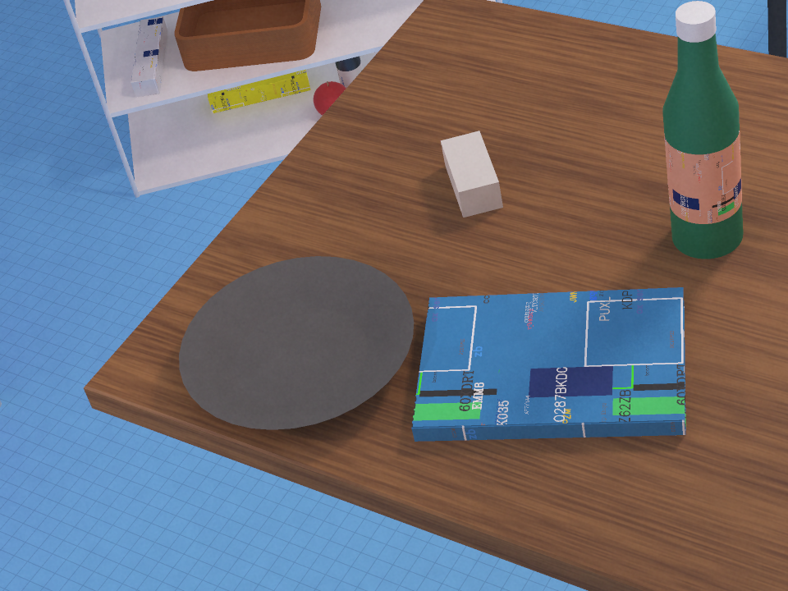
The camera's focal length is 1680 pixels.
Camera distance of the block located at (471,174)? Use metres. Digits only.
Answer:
1.50
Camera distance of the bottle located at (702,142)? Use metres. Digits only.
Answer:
1.33
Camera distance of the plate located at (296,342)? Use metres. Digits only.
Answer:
1.42
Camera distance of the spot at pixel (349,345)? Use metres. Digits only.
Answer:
1.41
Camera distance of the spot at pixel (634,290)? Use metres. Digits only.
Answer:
1.38
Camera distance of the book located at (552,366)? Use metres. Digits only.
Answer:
1.34
